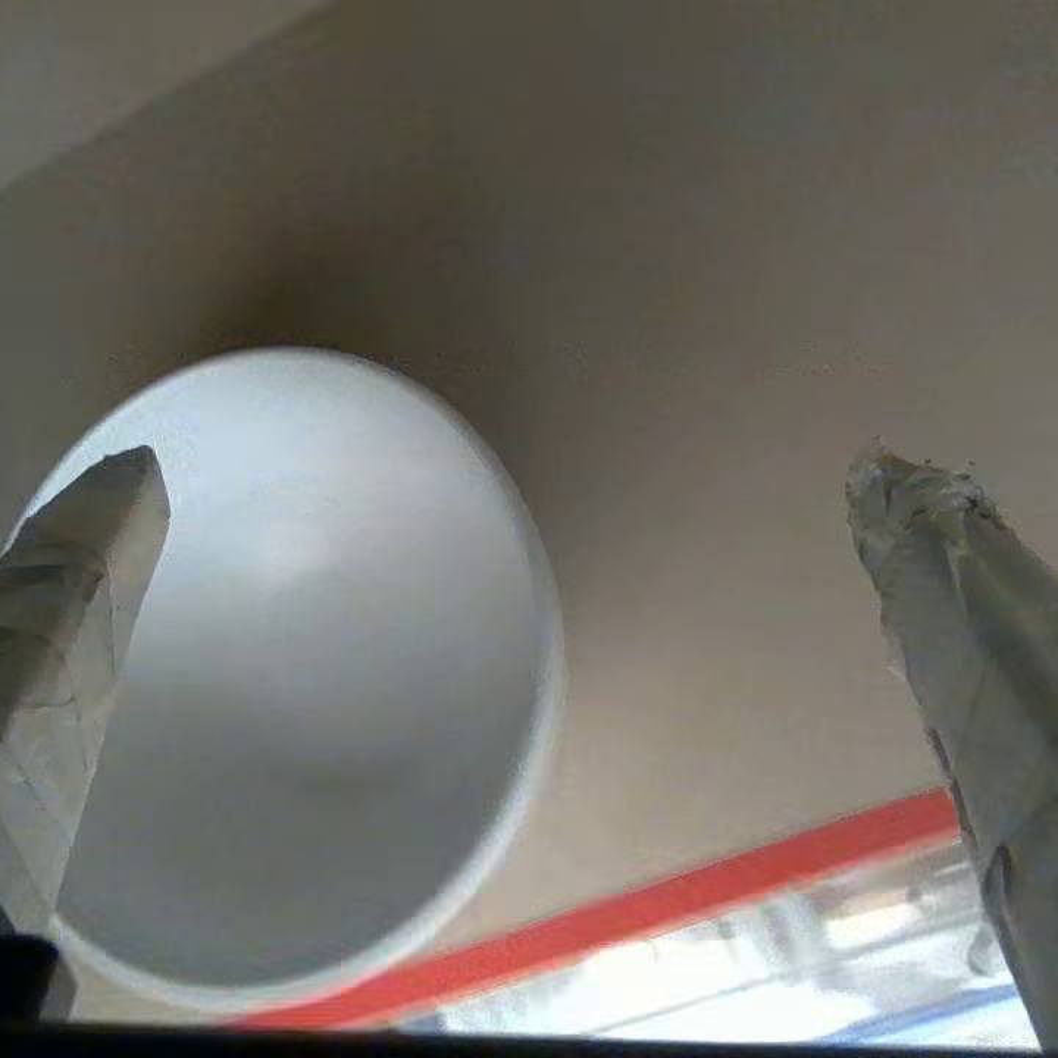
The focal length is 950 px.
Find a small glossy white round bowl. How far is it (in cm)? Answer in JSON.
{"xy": [347, 659], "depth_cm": 20.7}
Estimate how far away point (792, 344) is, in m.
0.221
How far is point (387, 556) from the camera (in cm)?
20.7
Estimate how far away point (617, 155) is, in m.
0.248
